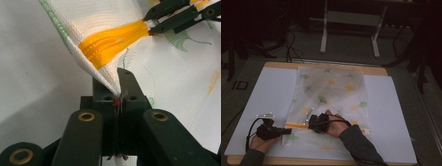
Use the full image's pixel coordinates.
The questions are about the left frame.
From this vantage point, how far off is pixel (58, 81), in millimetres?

The camera sees pixel (58, 81) at a depth of 115 mm.

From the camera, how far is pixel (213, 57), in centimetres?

From the lens, pixel (213, 57) is about 27.7 cm away.

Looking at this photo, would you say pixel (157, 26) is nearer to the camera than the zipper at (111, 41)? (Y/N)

N.

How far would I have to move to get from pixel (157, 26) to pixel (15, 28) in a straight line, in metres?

The estimated distance from pixel (15, 28) to pixel (157, 26) is 0.133 m.

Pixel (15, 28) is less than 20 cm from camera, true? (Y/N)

Y.

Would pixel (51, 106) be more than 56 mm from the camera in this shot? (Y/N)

Y.

